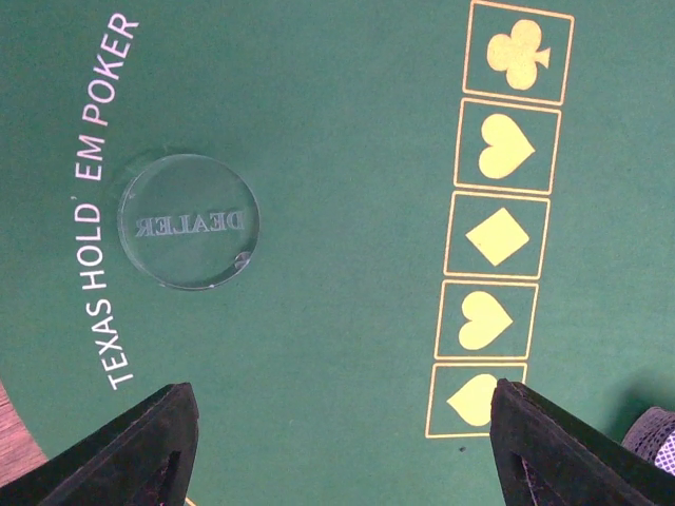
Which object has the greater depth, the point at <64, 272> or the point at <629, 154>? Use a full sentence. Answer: Ranking the point at <64, 272> and the point at <629, 154> by depth, the farther comes out as the point at <629, 154>.
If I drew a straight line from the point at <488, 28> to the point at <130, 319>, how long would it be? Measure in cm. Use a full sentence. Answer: The direct distance between the point at <488, 28> and the point at <130, 319> works out to 21.9 centimetres.
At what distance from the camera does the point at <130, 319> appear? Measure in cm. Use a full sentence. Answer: Measured from the camera, the point at <130, 319> is 19.0 centimetres away.
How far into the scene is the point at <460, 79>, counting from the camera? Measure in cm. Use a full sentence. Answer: The camera is separated from the point at <460, 79> by 20.0 centimetres.
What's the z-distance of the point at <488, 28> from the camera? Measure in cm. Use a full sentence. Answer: The distance from the camera to the point at <488, 28> is 19.8 centimetres.
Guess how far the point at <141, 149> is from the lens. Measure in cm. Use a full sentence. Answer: In this image, the depth of the point at <141, 149> is roughly 18.0 centimetres.
